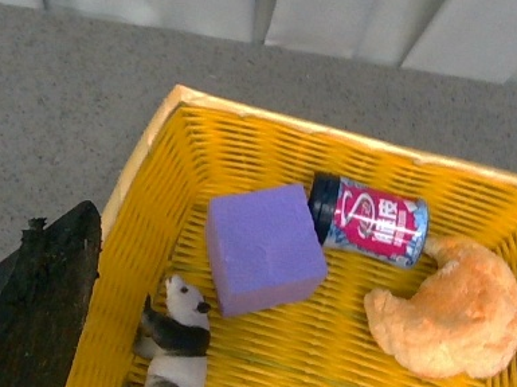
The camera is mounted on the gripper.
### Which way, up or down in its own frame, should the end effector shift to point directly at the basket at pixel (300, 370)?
Down.

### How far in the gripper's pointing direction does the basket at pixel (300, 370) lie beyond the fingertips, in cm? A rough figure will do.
Roughly 13 cm.

